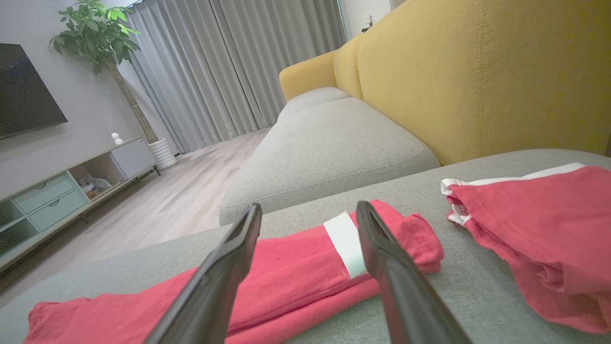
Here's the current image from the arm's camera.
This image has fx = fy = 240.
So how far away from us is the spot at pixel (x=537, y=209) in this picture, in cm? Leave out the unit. 18.0
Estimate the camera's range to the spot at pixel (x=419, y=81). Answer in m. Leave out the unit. 0.609
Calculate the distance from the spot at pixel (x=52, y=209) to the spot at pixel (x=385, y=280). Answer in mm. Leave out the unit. 2450
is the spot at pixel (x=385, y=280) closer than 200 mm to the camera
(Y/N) Y
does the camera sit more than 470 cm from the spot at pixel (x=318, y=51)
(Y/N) N
